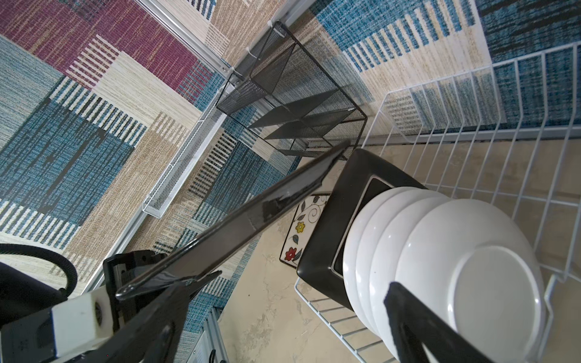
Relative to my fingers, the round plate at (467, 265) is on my right.
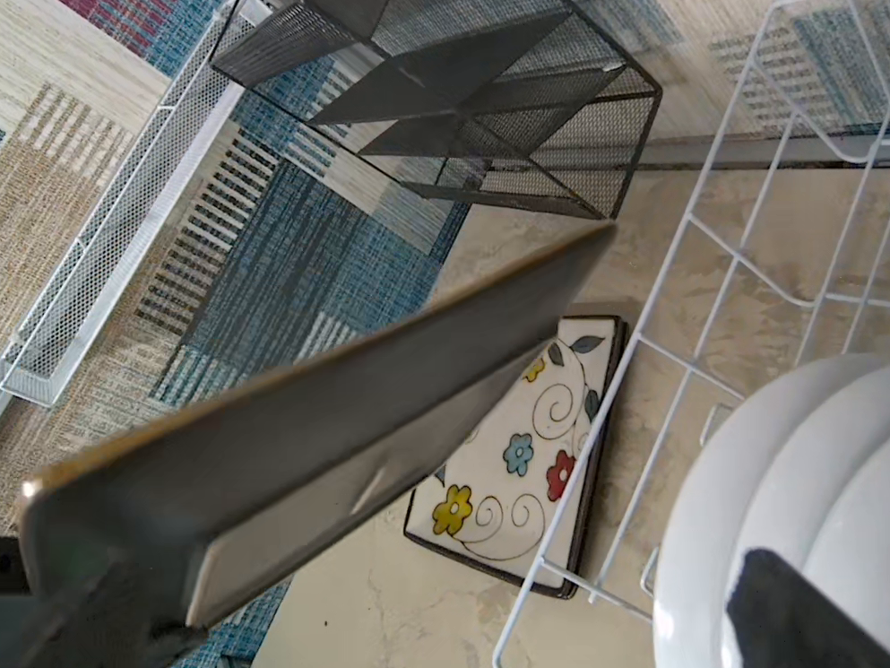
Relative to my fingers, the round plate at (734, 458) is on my right.
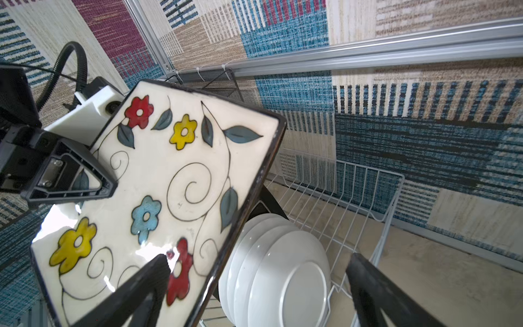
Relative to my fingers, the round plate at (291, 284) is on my right.
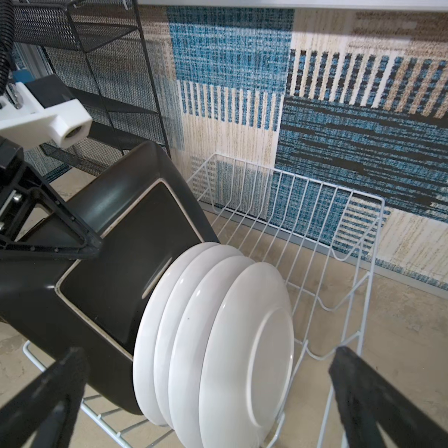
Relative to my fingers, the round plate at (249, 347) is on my right.
